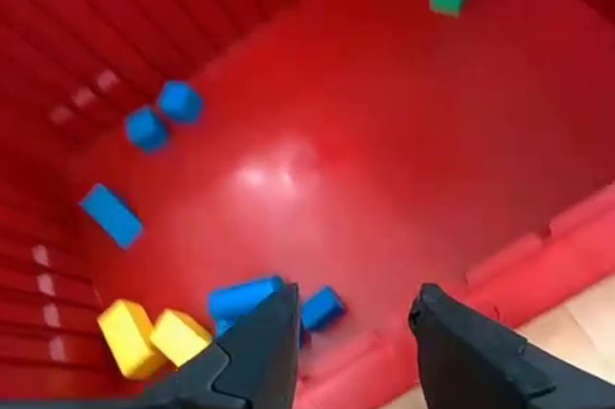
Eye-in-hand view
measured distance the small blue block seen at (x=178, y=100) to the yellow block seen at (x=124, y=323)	22.0 cm
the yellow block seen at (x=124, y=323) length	7.2 cm
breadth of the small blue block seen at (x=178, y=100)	4.1 cm
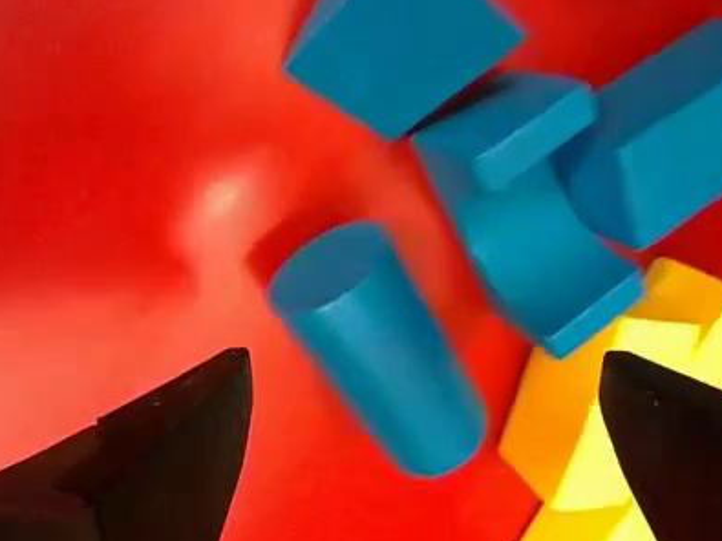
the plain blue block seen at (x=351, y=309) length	6.4 cm
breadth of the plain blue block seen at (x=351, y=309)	2.6 cm
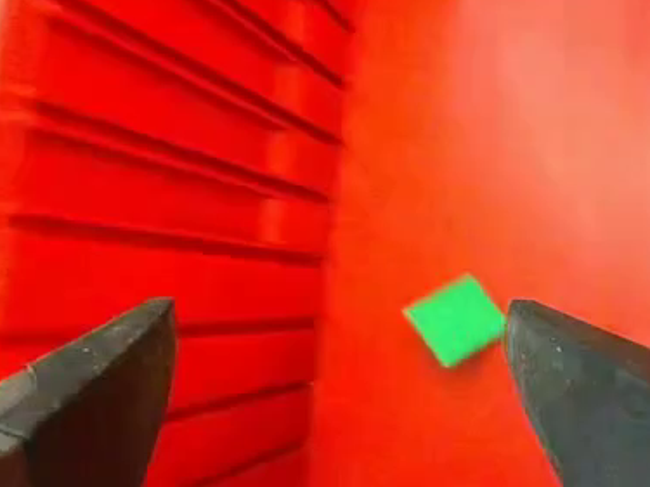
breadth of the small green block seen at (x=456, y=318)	3.5 cm
